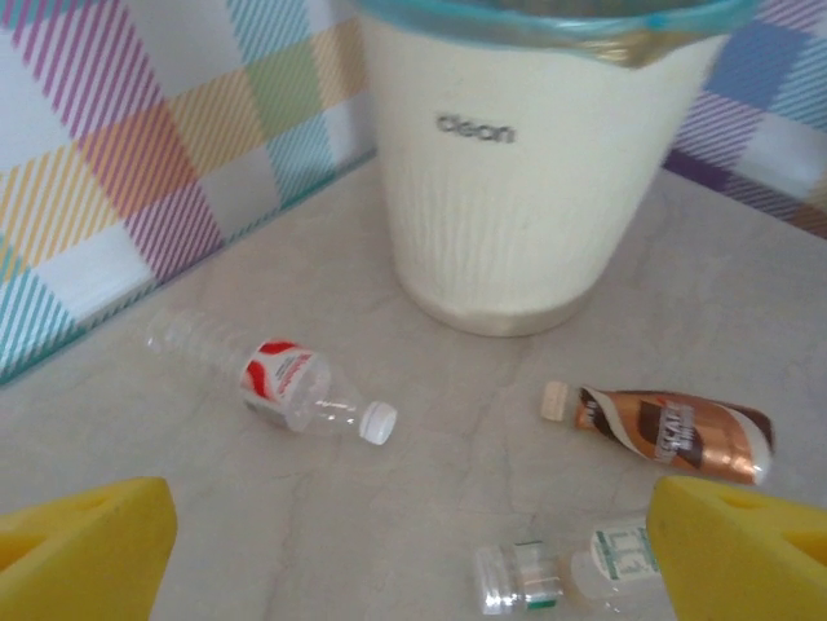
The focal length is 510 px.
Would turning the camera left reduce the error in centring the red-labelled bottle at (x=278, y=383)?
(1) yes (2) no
1
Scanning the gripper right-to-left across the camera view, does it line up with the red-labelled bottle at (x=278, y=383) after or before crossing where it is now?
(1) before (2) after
2
